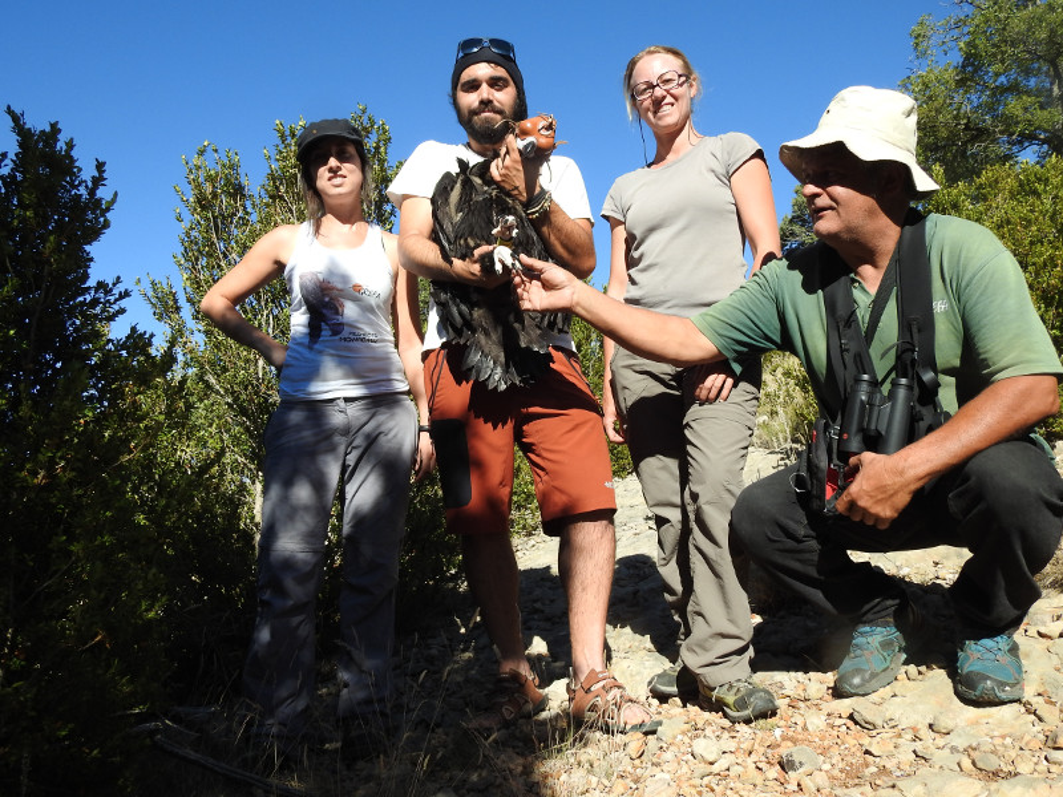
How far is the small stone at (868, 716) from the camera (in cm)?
281.6
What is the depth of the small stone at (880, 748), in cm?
267.2
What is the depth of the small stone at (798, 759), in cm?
262.1
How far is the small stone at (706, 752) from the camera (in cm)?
279.1
